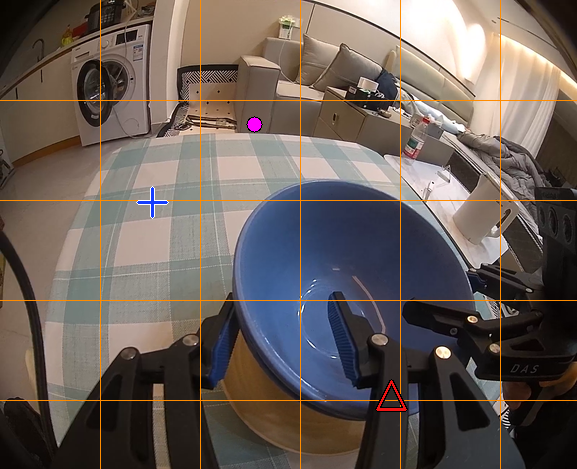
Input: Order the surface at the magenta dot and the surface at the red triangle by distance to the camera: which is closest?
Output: the surface at the red triangle
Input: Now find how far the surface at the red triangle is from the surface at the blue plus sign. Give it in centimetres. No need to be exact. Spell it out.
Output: thirty-four centimetres
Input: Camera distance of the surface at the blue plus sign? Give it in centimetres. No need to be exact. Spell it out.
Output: twenty-eight centimetres
